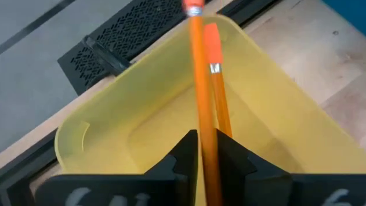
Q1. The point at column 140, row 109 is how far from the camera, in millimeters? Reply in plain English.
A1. The point at column 140, row 109 sits 155 mm from the camera.

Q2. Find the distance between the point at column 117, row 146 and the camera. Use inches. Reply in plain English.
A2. The point at column 117, row 146 sits 6.3 in from the camera.

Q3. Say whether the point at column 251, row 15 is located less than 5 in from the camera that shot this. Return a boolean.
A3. false

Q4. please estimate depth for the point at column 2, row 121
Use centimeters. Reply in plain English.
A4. The point at column 2, row 121 is at a depth of 118.4 cm.

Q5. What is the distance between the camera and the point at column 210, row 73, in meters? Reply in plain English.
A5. From the viewpoint of this photo, the point at column 210, row 73 is 0.103 m away.

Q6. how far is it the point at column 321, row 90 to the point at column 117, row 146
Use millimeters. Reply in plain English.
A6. The Euclidean distance from the point at column 321, row 90 to the point at column 117, row 146 measures 174 mm.

